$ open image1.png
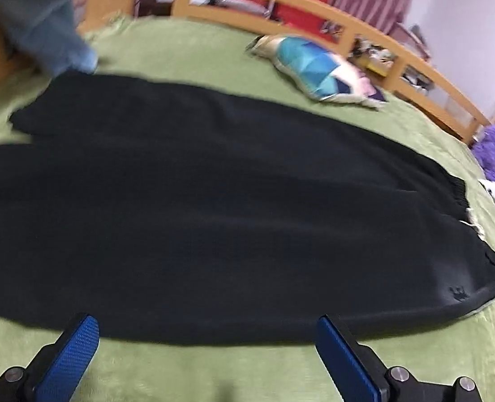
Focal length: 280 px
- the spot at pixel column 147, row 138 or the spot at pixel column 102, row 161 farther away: The spot at pixel column 147, row 138.
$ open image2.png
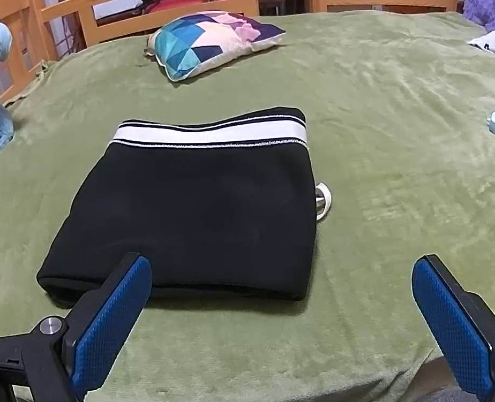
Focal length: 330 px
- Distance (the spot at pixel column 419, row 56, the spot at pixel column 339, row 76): 300 mm.
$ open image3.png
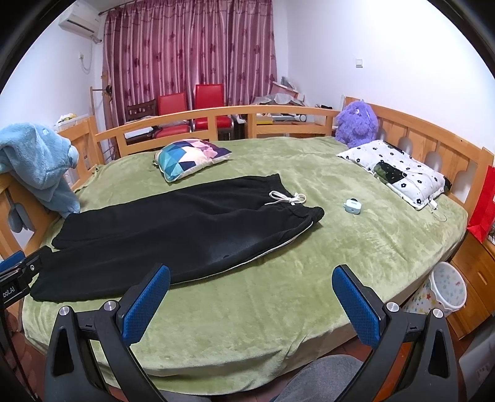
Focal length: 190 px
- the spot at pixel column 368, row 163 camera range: 940 mm.
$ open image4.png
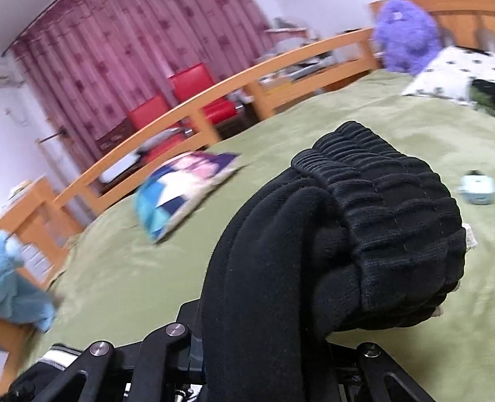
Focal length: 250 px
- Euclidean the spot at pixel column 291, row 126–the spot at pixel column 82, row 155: 2297 mm.
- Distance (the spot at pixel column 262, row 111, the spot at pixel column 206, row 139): 275 mm.
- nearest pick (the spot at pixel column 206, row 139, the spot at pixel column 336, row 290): The spot at pixel column 336, row 290.
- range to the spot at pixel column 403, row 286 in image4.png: 71 mm.
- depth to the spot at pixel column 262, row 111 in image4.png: 1048 mm.
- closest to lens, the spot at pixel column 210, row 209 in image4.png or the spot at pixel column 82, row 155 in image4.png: The spot at pixel column 210, row 209 in image4.png.
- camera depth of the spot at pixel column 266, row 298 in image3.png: 363 mm.
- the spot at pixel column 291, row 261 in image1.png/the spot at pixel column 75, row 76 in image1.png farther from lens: The spot at pixel column 75, row 76 in image1.png.
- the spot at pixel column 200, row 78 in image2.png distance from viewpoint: 781 mm.
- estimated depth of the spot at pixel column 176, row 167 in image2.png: 430 mm.
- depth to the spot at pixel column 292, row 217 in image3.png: 543 mm.
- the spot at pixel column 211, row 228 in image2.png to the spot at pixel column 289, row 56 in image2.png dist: 646 mm.
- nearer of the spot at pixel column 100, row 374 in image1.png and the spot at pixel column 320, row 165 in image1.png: The spot at pixel column 100, row 374 in image1.png.
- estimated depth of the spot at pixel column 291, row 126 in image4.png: 872 mm.
